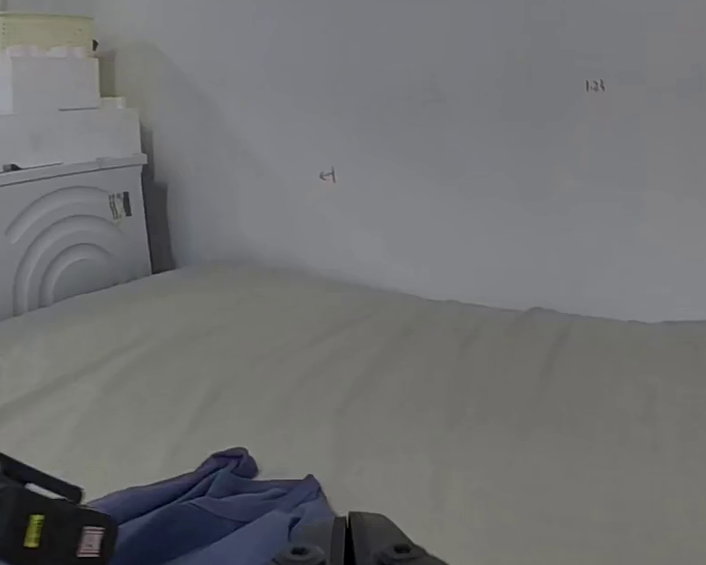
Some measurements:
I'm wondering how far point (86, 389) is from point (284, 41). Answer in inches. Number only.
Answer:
39.0
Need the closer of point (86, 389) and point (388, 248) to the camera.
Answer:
point (86, 389)
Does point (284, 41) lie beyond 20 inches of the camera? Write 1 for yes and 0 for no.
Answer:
1
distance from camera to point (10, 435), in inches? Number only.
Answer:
21.8
